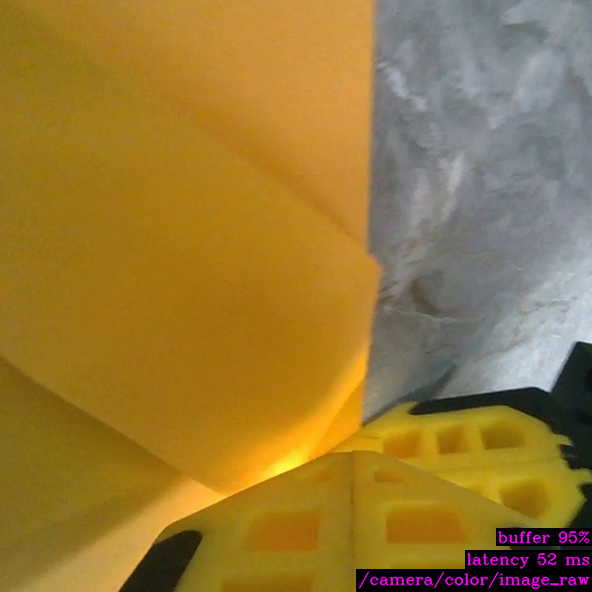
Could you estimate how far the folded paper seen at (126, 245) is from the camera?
2.5 inches
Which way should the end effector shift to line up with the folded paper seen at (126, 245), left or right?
Left
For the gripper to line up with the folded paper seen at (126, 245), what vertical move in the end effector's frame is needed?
2.0 inches up
